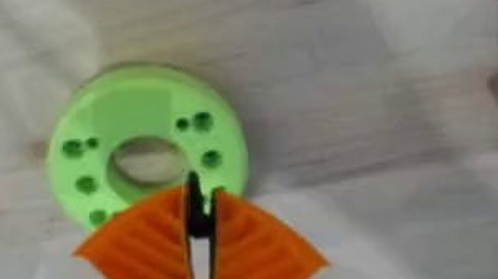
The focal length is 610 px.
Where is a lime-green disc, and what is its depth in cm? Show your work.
Position in the image: (143, 101)
Edges: (47, 161), (235, 117)
Size in the image = sqrt((235 - 47)^2 + (161 - 117)^2) = 193 px
Physical size ≈ 8.4 cm
Distance from the camera = focal length * physical size / size in the image = 610 * 8.4 / 193 = 26.5 cm
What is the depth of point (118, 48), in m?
0.260
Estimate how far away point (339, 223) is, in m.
0.313
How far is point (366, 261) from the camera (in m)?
0.327
